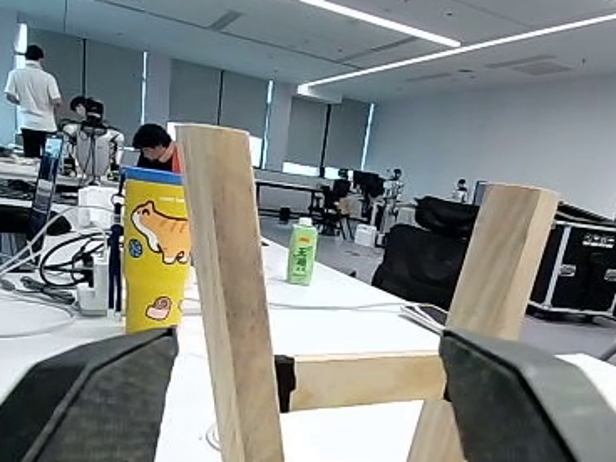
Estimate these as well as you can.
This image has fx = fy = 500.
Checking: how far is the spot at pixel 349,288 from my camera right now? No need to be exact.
110 centimetres or so.
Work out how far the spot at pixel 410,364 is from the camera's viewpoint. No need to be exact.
About 25 centimetres from the camera.
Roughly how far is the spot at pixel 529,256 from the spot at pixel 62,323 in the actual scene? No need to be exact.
I'd say 59 centimetres.
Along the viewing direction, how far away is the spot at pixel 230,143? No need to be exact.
Close to 19 centimetres.
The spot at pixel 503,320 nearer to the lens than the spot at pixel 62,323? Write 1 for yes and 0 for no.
1
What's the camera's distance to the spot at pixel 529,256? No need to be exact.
Maybe 26 centimetres.
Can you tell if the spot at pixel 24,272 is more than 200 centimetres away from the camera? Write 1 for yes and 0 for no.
0
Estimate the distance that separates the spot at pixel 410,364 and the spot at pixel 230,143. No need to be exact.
I'd say 14 centimetres.
